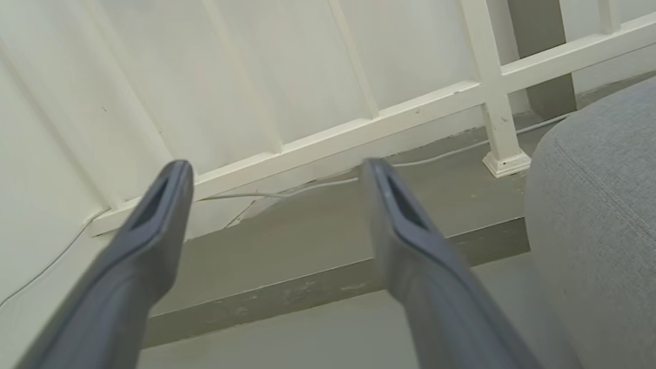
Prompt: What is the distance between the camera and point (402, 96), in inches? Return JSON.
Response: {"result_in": 40.3}

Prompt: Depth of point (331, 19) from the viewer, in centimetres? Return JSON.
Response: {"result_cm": 92.8}

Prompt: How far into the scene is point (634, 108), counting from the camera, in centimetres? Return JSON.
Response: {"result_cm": 40.8}

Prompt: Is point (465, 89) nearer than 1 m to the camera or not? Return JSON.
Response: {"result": true}

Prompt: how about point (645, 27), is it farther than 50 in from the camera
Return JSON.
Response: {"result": false}

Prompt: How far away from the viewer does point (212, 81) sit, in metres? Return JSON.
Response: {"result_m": 0.971}

